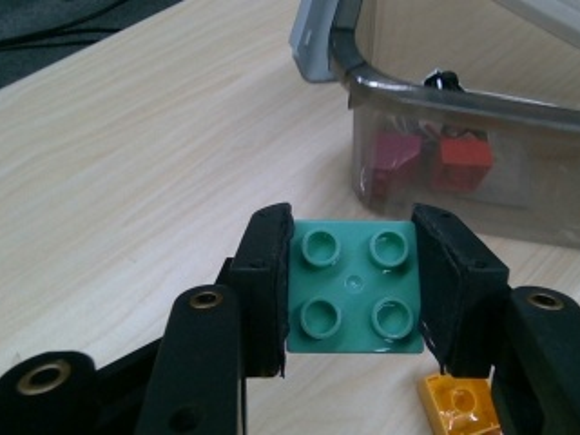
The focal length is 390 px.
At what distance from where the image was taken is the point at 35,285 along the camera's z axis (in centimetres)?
25.7

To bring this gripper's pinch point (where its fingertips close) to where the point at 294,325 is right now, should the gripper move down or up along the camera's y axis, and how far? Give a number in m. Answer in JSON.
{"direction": "down", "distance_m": 0.019}

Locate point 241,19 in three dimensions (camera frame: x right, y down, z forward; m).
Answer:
(-0.044, -0.183, 0.364)

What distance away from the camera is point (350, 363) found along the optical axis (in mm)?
223

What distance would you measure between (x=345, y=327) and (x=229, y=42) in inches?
12.68

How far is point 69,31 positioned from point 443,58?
4.584ft

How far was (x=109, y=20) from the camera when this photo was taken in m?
1.345

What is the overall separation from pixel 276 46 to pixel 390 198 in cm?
19.1

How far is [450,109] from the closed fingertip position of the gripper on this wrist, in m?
0.069

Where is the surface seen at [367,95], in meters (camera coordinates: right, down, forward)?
(0.030, -0.047, 0.148)

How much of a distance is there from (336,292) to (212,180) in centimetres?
20.6

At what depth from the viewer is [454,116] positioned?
0.469ft

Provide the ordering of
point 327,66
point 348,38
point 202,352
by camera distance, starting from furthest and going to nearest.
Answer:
point 327,66, point 348,38, point 202,352

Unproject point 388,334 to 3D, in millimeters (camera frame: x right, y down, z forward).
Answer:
(23, 27, 88)

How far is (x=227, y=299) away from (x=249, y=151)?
23.3cm

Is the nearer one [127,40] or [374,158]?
[374,158]

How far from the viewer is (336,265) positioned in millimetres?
96

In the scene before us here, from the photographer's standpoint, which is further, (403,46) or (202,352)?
(403,46)

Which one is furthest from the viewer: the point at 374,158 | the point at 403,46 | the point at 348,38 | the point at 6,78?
the point at 6,78

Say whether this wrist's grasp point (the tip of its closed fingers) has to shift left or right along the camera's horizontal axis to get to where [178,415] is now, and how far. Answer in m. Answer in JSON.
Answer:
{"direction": "left", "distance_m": 0.032}

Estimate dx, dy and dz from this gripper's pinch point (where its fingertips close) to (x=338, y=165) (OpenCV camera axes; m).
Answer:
(0.017, -0.044, 0.173)

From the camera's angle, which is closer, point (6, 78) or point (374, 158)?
point (374, 158)

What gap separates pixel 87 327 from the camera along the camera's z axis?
0.797ft

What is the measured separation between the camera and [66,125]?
0.315 meters

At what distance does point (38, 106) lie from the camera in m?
0.326

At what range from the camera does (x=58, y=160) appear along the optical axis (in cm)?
30.0

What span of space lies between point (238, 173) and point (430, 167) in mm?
142
